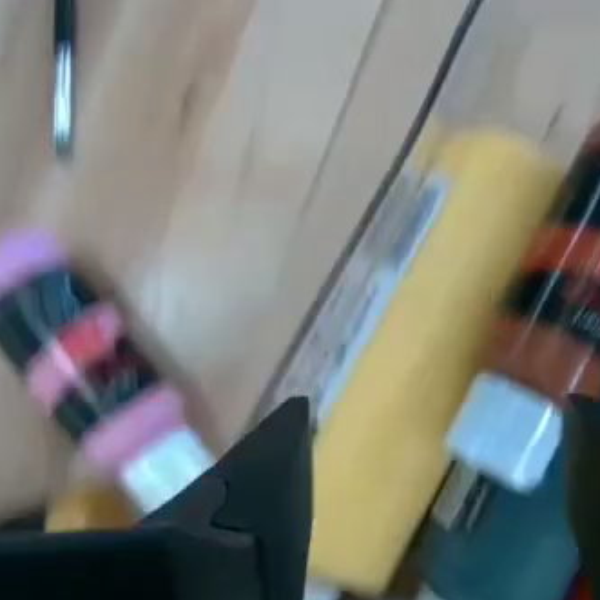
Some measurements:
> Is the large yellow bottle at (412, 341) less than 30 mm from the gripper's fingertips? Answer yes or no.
no
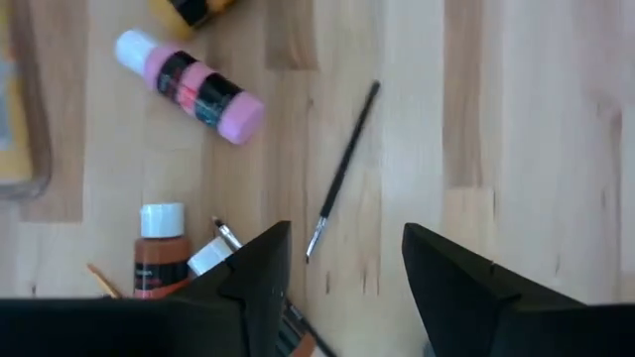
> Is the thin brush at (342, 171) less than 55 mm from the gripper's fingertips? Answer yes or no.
no
